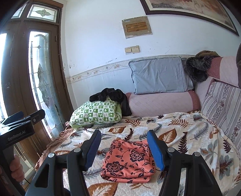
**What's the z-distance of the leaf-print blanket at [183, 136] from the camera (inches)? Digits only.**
18.6

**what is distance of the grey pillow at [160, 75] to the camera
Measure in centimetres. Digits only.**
86.8

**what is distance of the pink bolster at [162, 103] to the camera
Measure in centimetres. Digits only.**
79.0

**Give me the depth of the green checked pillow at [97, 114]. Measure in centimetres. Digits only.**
78.8

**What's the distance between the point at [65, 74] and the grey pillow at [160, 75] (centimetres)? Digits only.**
129.2

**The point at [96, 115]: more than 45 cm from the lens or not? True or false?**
True.

